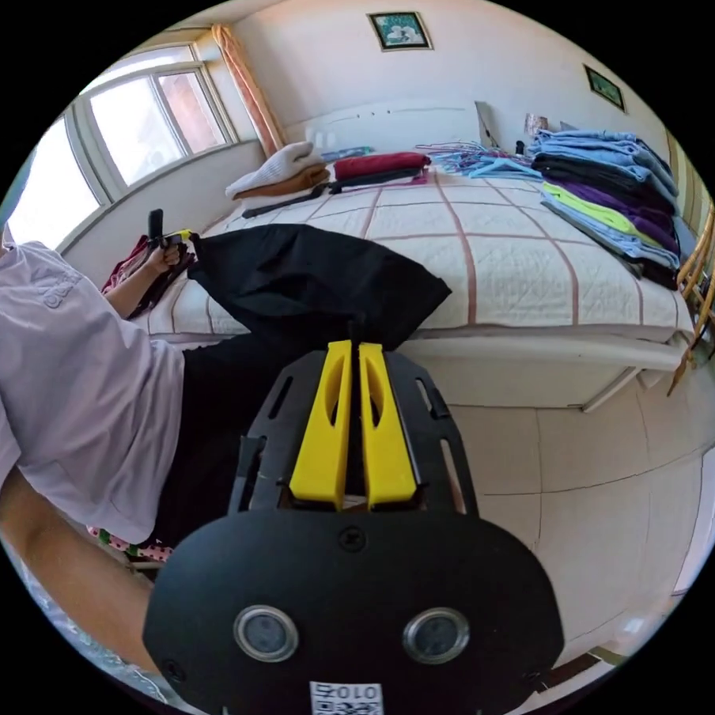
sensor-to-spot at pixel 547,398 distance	0.592 metres.
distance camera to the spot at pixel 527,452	0.591 metres.
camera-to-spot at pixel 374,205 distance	0.511 metres.
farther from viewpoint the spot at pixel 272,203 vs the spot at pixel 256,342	The spot at pixel 272,203.
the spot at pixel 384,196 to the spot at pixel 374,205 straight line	0.090 metres.
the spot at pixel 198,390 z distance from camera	0.311 metres.
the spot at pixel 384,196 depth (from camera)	0.555 metres.
